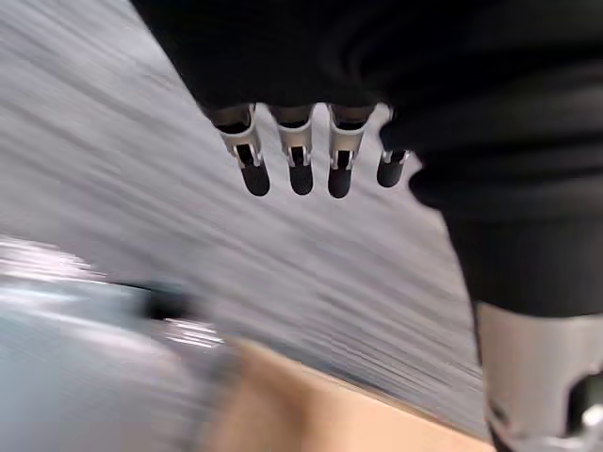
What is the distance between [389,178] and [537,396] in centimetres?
11.7

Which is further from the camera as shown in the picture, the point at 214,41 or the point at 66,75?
the point at 66,75

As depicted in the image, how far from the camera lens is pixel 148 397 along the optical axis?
0.884 feet

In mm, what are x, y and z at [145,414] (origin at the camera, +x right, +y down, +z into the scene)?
(-155, 170, 269)

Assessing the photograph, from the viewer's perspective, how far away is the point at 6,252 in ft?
0.851

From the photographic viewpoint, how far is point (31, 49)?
27.7 centimetres

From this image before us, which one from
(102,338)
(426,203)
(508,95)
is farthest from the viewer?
(102,338)

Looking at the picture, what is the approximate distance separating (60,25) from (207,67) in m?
0.354

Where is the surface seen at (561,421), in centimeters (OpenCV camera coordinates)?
(5.6, 4.1, 6.2)

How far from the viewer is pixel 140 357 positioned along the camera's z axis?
0.881 ft

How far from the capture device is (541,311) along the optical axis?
5.7 centimetres

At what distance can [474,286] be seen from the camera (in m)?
0.067

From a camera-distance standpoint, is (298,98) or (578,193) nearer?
(578,193)

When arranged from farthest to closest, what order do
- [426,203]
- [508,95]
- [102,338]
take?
1. [102,338]
2. [426,203]
3. [508,95]

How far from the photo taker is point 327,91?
7.4 centimetres

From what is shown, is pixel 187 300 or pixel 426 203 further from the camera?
pixel 187 300

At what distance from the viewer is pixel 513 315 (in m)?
0.061

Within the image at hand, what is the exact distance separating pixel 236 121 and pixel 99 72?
0.949 feet

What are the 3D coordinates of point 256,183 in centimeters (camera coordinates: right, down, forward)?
(-3.0, -2.9, 16.0)

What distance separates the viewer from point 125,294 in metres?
0.271

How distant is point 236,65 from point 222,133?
0.053 meters

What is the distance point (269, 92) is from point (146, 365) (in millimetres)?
289
